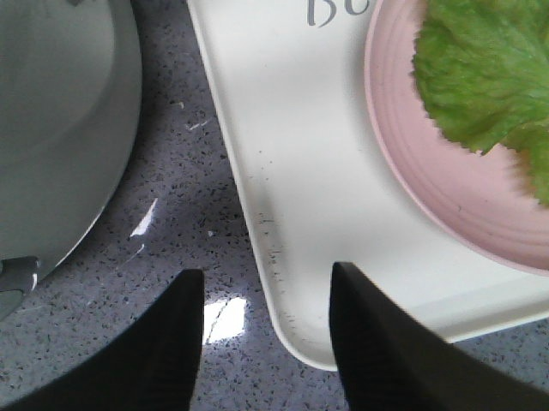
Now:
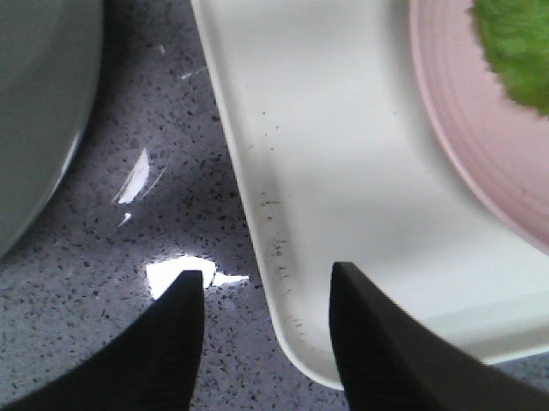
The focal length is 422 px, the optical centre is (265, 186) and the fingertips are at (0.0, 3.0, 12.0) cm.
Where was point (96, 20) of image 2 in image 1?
[137, 85]
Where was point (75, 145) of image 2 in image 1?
[119, 177]
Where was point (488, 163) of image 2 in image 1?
[430, 186]
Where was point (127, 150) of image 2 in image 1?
[154, 182]
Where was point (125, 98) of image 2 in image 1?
[153, 142]
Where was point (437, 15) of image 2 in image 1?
[387, 78]
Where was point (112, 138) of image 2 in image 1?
[142, 173]
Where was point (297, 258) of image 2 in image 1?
[288, 265]
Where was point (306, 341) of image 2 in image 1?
[297, 333]
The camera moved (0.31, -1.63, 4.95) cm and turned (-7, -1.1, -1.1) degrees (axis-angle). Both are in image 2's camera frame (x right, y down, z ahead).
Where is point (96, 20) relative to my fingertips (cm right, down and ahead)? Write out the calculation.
In image 1: (137, 85)
Lens distortion: small
With the camera's turn undone = (137, 85) rotated by (7, 1.1, 1.1) degrees = (144, 27)
Parallax in x = 144 − 96 = 48 px
Pixels from centre = 144 − 265 = -121 px
Depth = (focal length × move right − pixels from centre × move ahead) ÷ parallax = (422 × 0.31 − (-121) × 4.95) ÷ 48 = (130.82 − (-598.95)) ÷ 48 = 729.77 ÷ 48 = 15.2 cm
Right of the camera = (x − centre x) × depth ÷ focal length = (96 − 265) × 15.2 ÷ 422 = -6.1 cm
Down from the camera = (y − centre y) × depth ÷ focal length = (20 − 186) × 15.2 ÷ 422 = -6.0 cm
Offset = (right, down, depth) − fingertips = (-6.1, -6.0, 15.2) − (0.0, 3.0, 12.0) = (-6.1, -9.0, 3.2) cm
Between the fingers? no
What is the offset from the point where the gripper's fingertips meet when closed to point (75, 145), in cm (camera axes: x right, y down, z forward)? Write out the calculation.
In image 1: (119, 177)
Lens distortion: small
With the camera's turn undone = (119, 177) rotated by (7, 1.1, 1.1) degrees = (127, 123)
Parallax in x = 127 − 75 = 52 px
Pixels from centre = 127 − 265 = -138 px
Depth = (focal length × move right − pixels from centre × move ahead) ÷ parallax = (422 × 0.31 − (-138) × 4.95) ÷ 52 = (130.82 − (-683.1)) ÷ 52 = 813.92 ÷ 52 = 15.7 cm
Right of the camera = (x − centre x) × depth ÷ focal length = (75 − 265) × 15.7 ÷ 422 = -7.1 cm
Down from the camera = (y − centre y) × depth ÷ focal length = (145 − 186) × 15.7 ÷ 422 = -1.5 cm
Offset = (right, down, depth) − fingertips = (-7.1, -1.5, 15.7) − (0.0, 3.0, 12.0) = (-7.1, -4.5, 3.7) cm
Between the fingers? no
